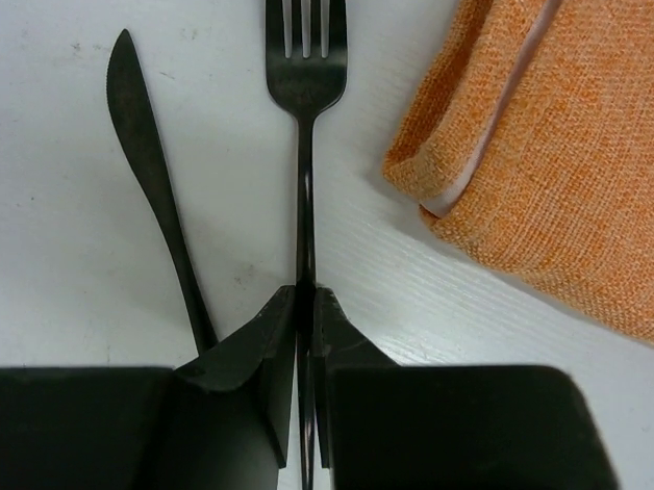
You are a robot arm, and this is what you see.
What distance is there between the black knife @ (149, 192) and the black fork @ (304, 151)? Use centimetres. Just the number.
5.7
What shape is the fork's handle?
Long, thin and straight
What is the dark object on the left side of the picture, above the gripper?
A black knife
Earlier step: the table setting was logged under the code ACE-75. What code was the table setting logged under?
The table setting was logged under the code ACE-75.
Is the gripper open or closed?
The gripper is closed.
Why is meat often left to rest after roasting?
Resting helps the meat keep its juices when it is cut.
